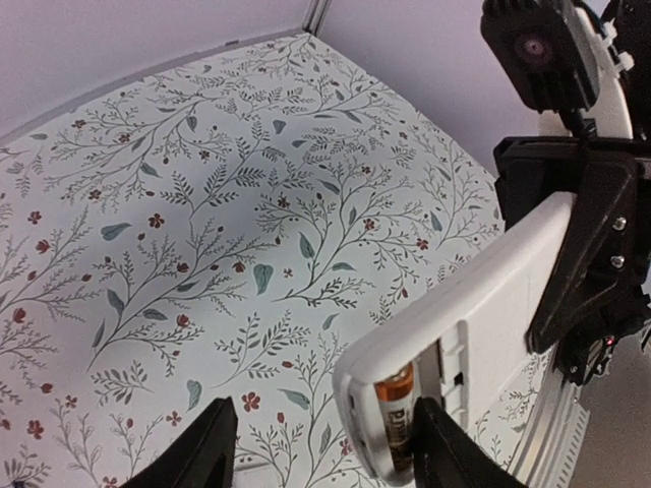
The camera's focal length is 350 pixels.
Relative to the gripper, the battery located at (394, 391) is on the right.
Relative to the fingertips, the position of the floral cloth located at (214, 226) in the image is higher.
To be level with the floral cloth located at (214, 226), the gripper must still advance 26 cm.
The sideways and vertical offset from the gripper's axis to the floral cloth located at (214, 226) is 11 cm to the left and 5 cm down.
